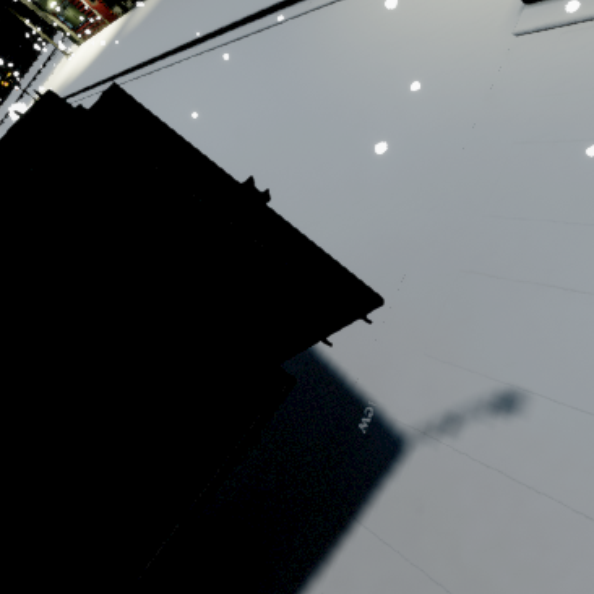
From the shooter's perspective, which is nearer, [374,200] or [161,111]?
[374,200]

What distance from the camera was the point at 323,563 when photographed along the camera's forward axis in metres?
4.51

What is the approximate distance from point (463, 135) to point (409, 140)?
2.29 feet

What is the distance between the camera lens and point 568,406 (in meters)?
3.81

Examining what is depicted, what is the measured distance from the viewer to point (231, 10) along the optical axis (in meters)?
12.3

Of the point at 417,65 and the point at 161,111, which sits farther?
the point at 161,111

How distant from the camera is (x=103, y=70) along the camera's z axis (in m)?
20.3

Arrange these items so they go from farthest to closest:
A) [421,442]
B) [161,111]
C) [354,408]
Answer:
[161,111]
[354,408]
[421,442]

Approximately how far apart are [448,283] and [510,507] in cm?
181

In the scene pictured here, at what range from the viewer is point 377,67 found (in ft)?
23.5

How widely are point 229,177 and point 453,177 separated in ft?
12.0

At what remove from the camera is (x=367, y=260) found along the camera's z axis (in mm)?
5610

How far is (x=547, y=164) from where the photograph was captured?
4.67 meters

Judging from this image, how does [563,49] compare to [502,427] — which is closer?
[502,427]

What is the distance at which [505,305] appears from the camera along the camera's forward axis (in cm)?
440

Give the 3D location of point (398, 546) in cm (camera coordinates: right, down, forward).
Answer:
(71, 173, 418)

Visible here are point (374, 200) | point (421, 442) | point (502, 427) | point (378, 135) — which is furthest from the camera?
point (378, 135)

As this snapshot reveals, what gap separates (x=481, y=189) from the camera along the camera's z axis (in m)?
5.03

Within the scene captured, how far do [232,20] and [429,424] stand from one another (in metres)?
11.0

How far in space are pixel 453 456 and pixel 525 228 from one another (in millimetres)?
1967

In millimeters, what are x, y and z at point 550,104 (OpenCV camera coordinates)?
(2418, -1873, 4923)

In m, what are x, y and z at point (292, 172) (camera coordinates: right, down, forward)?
(-0.07, -1.85, 7.35)

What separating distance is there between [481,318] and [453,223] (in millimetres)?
1071
